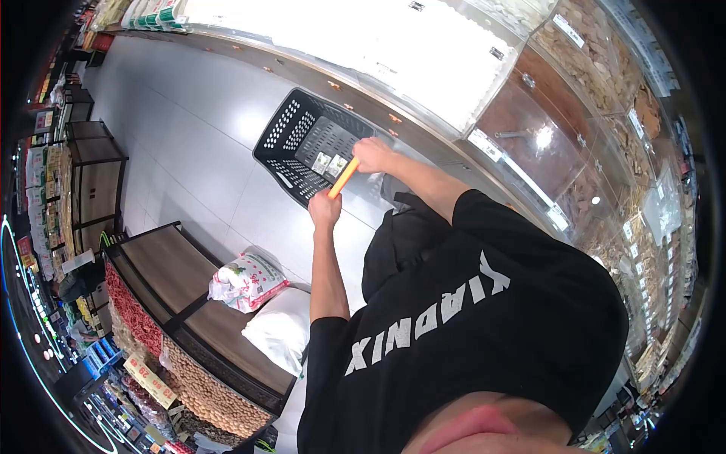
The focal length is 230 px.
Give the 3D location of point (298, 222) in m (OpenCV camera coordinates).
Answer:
(-0.410, -0.027, 1.556)

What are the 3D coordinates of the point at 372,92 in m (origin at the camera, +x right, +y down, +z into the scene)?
(0.043, -0.419, 0.642)

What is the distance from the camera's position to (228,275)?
1339mm

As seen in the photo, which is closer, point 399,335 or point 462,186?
point 399,335

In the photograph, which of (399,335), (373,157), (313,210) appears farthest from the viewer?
(313,210)

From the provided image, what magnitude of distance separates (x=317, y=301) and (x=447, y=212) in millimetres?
300

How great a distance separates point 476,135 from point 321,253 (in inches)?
18.96

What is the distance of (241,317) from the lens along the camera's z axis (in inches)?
52.39

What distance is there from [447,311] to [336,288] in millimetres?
274

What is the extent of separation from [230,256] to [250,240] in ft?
0.917

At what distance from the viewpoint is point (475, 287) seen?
0.846 feet

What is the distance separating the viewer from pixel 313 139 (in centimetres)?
134.6

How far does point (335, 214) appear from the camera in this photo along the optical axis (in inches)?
23.02

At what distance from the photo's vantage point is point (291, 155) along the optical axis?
1284 millimetres

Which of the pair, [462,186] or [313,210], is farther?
[313,210]

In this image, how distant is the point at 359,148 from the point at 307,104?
0.729 m

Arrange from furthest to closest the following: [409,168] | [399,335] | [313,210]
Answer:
1. [313,210]
2. [409,168]
3. [399,335]

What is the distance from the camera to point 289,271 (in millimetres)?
1622

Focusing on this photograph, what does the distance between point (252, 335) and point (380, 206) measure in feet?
3.772

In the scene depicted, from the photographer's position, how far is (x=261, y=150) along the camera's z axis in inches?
38.38

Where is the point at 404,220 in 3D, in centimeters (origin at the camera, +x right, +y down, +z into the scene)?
(10.9, -1.6, 55.2)

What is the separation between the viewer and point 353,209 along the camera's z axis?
4.678 ft

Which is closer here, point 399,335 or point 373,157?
point 399,335
